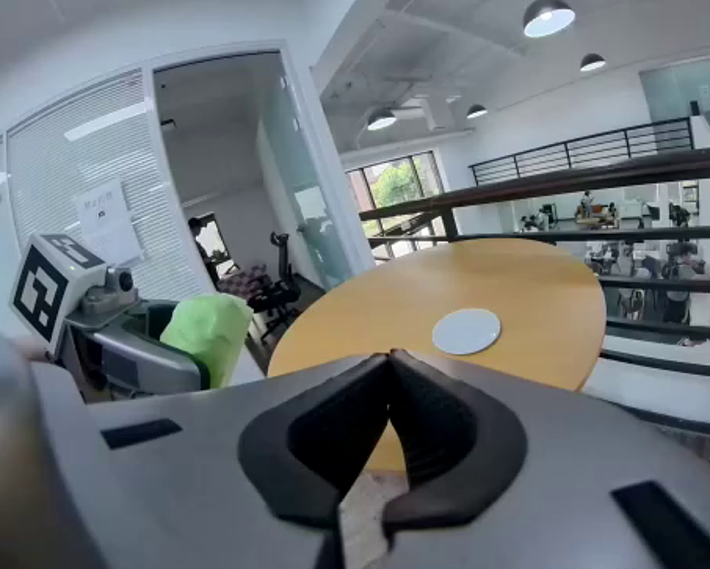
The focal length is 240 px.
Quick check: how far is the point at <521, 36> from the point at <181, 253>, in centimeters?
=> Around 680 centimeters
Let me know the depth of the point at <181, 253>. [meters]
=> Around 1.23 meters
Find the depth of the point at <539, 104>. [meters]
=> Around 3.61 meters
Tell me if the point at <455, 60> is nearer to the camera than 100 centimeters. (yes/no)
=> No
